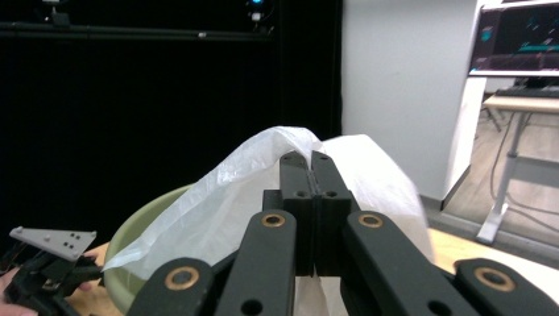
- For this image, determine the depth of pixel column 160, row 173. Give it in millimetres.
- 1367mm
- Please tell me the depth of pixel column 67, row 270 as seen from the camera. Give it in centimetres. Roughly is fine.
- 36cm
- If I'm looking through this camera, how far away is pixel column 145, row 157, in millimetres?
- 1295mm
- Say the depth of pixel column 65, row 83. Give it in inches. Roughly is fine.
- 40in
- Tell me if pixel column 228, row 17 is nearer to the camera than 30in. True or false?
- False
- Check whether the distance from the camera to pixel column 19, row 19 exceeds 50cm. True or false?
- True
